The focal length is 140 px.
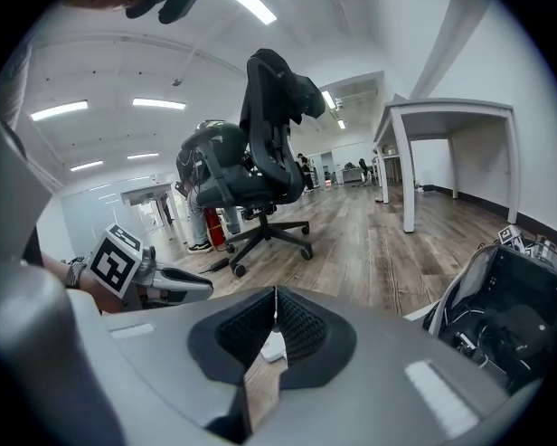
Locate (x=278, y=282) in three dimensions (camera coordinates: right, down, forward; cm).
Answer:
(-0.2, 25.2, 55.0)

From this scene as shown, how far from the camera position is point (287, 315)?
0.087 metres

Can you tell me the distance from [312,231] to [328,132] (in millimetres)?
5521

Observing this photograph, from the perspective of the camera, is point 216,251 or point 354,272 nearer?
point 354,272

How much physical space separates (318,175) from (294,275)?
17.216 ft

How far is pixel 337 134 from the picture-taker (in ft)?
15.147

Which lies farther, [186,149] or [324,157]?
[324,157]

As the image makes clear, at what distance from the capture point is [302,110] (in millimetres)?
617

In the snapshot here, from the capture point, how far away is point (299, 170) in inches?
26.24

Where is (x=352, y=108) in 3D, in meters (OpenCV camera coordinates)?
(2.608, -4.049, 3.597)

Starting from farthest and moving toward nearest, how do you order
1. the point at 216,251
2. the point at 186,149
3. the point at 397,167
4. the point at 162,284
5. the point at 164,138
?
the point at 164,138
the point at 397,167
the point at 216,251
the point at 186,149
the point at 162,284

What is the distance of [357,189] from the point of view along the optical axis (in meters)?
3.140

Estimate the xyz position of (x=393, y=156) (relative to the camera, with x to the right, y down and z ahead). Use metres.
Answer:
(2.664, -1.514, 2.403)

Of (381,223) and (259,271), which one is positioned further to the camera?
(381,223)

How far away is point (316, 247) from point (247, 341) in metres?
0.752

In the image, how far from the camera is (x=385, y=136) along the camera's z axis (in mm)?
875

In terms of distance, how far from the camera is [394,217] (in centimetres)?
90.0

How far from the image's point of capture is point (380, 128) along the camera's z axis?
2.645 feet

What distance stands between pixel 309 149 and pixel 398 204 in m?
4.943

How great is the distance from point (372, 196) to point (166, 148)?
22.915ft

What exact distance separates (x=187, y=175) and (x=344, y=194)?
287.0cm

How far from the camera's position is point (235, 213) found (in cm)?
130.3

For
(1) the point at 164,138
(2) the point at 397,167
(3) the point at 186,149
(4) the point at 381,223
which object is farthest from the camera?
(1) the point at 164,138
